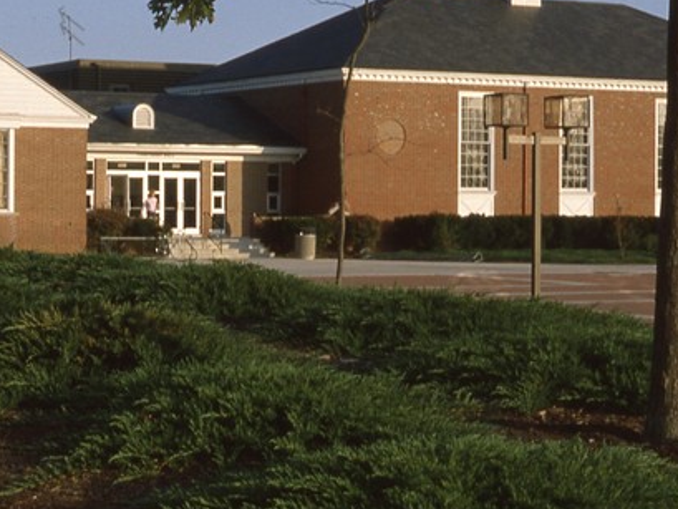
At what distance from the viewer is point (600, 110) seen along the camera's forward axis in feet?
164

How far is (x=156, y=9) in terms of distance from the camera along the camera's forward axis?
8583 millimetres

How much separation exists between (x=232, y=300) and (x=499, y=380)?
3.75 meters

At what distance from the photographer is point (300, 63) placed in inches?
1868

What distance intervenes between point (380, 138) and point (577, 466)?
129ft

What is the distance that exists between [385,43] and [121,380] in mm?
38861

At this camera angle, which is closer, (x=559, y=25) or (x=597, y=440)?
(x=597, y=440)

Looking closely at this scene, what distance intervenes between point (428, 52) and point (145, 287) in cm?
3492

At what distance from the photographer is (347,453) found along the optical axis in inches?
276

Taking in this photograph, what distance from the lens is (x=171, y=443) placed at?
7.99m

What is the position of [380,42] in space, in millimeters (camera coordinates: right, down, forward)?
(1214, -6206, 47127)

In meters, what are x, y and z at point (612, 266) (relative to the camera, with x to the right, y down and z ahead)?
(6.68, 0.28, 39.90)

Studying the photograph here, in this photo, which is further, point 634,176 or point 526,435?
point 634,176

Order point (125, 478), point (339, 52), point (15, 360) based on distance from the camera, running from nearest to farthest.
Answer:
point (125, 478) < point (15, 360) < point (339, 52)

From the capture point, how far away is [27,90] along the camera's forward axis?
1563 inches

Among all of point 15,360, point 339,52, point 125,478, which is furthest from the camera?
point 339,52

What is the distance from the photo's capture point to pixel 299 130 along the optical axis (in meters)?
47.2

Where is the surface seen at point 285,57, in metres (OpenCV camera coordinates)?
(-1.62, -6.03, 49.16)

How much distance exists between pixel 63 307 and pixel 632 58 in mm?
42363

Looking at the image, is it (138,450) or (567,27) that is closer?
(138,450)

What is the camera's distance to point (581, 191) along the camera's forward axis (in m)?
50.0

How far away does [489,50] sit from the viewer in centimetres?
4876

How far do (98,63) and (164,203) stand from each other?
13.7 metres
